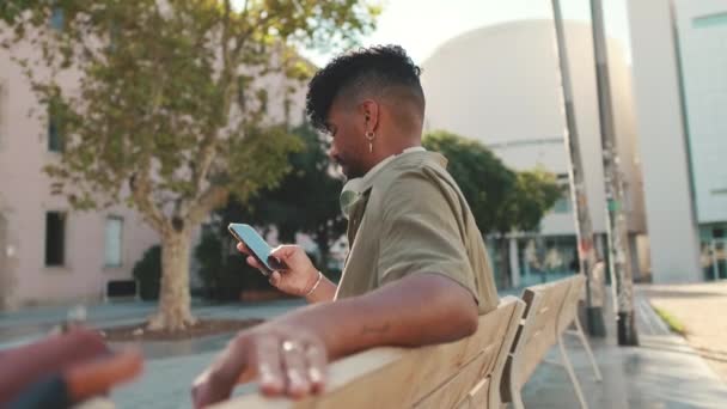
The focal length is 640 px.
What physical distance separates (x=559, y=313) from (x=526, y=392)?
1.24 m

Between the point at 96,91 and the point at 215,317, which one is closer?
the point at 96,91

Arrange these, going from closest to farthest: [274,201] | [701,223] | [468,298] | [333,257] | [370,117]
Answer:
[468,298] → [370,117] → [274,201] → [333,257] → [701,223]

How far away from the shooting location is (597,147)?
46562mm

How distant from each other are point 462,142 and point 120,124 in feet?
65.8

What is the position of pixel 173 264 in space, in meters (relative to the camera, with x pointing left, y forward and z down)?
(3.58, 12.09, 1.14)

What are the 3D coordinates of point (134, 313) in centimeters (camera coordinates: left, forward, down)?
(618, 1727, 295)

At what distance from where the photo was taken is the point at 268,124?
1342cm

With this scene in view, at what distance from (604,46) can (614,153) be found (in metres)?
1.40

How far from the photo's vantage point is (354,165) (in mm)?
1693

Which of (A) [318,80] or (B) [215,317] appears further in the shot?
(B) [215,317]

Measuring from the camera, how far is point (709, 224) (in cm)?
3881

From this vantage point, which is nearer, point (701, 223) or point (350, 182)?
point (350, 182)

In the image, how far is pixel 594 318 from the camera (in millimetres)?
9125

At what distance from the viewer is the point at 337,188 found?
896 inches

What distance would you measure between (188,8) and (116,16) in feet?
4.23

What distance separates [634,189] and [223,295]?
110 feet

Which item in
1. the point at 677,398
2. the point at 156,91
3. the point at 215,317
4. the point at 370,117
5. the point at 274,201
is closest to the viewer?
the point at 370,117

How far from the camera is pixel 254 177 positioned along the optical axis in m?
12.5

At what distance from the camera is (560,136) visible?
47812 mm

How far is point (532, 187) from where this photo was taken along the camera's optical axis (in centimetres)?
3450

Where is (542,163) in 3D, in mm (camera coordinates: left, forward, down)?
(-12877, 46094, -2972)

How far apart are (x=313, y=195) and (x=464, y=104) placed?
103 feet
